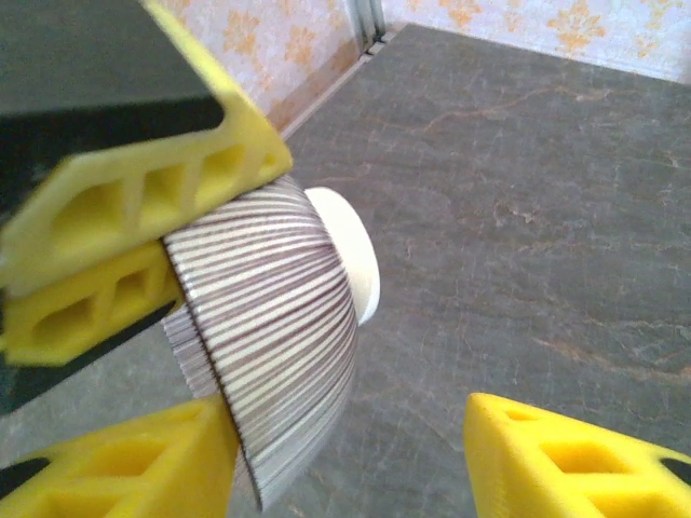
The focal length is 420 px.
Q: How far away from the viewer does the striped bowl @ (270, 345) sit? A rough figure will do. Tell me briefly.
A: It's about 8cm away.
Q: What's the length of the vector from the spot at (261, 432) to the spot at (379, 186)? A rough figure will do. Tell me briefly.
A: approx 38cm
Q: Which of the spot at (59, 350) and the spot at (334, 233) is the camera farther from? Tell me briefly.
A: The spot at (334, 233) is deeper.
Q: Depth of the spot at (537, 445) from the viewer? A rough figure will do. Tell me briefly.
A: It's roughly 7cm from the lens.
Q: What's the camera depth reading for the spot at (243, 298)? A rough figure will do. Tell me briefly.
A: The spot at (243, 298) sits about 8cm away.
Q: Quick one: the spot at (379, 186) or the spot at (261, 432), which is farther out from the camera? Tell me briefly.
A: The spot at (379, 186), it's more distant.
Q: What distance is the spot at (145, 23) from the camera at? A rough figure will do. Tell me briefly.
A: The camera is 7cm from the spot at (145, 23).
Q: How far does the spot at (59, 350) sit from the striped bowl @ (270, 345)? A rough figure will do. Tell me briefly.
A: ~3cm
